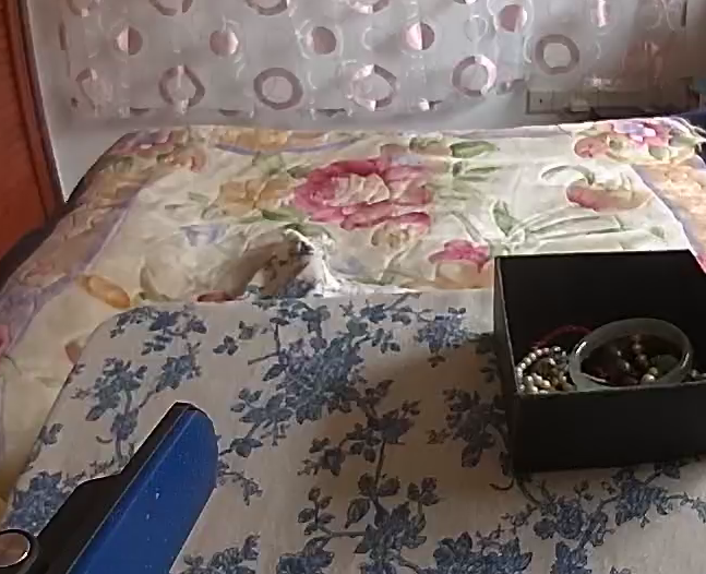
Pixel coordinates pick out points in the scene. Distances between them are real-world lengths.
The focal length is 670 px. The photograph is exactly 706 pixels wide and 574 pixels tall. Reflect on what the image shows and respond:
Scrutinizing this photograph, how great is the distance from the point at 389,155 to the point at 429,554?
1.178m

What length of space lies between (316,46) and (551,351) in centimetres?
189.1

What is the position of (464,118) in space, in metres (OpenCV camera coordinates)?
(0.370, -0.570, 2.203)

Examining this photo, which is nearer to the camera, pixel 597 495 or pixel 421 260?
pixel 597 495

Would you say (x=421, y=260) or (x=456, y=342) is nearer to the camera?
(x=456, y=342)

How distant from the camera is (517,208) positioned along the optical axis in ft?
3.873

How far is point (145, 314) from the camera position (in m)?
0.482

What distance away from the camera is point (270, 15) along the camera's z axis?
2.023 meters

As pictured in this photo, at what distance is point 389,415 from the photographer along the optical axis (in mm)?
378

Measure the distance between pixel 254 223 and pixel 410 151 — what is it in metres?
0.408

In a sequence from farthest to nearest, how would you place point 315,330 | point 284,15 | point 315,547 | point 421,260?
point 284,15 → point 421,260 → point 315,330 → point 315,547

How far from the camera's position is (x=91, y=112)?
2186mm

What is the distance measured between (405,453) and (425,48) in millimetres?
1937

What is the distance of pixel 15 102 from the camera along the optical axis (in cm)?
117.1

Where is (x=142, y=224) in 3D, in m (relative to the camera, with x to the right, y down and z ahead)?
(-0.374, -0.102, 1.141)

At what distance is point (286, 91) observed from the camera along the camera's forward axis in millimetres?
2158

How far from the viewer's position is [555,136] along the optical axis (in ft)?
4.686
